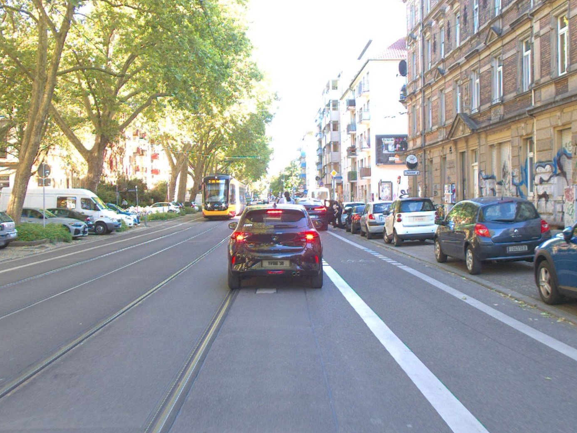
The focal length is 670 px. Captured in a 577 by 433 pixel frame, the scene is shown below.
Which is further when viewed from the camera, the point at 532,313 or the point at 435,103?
the point at 435,103

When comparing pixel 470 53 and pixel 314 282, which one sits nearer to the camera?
pixel 314 282

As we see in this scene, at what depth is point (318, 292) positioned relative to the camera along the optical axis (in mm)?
11480

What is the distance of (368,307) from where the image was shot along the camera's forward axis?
9.85m

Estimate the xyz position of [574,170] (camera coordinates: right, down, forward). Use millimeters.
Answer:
(9646, -1466, 22582)

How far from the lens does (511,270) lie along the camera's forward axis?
13912mm

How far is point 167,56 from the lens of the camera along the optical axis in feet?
100

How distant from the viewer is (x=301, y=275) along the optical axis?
38.0 feet

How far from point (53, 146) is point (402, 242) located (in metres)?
43.8

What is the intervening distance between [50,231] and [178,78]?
9261mm

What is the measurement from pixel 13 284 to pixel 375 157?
5429 cm

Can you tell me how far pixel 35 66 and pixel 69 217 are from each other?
23.4ft

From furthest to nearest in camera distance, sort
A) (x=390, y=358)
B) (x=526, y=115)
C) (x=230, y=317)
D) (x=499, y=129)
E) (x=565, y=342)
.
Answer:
(x=499, y=129), (x=526, y=115), (x=230, y=317), (x=565, y=342), (x=390, y=358)

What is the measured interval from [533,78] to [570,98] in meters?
4.63

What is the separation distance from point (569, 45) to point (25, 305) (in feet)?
64.3

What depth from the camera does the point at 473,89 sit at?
33.9 metres

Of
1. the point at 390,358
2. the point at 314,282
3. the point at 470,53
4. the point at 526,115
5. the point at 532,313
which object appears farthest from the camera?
the point at 470,53

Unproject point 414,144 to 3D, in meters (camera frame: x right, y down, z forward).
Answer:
(8.81, -4.80, 46.92)

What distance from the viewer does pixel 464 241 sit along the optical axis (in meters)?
14.1

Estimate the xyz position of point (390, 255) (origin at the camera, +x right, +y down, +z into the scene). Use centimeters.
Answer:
(287, 106, 1900)

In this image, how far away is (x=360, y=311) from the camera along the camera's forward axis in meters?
9.50

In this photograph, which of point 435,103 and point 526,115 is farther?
point 435,103

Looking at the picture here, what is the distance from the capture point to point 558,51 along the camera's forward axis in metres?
23.9
